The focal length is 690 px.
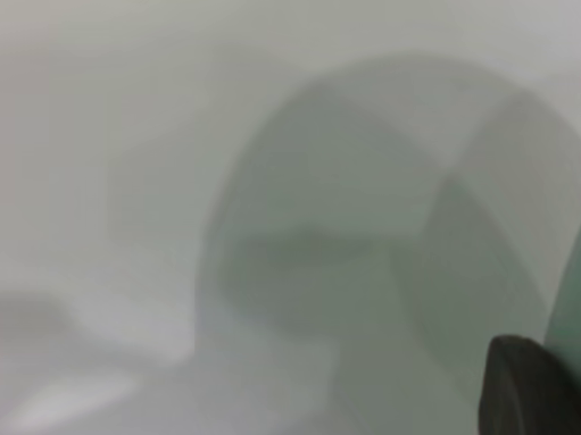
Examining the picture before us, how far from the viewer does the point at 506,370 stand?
0.113 m

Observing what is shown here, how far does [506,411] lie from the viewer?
0.104 metres

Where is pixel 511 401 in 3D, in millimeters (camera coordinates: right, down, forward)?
(33, 28, 105)

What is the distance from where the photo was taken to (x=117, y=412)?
17.2 centimetres

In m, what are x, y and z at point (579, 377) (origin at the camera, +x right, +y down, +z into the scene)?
(0.044, 0.025, 0.108)

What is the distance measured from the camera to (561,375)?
0.112m

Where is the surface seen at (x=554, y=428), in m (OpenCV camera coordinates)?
(0.036, 0.029, 0.097)

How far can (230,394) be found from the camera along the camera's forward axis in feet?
0.610

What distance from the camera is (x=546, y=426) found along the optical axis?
0.097 meters

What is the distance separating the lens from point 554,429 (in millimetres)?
96

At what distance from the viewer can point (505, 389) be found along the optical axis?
110mm

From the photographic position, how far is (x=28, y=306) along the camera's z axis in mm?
167
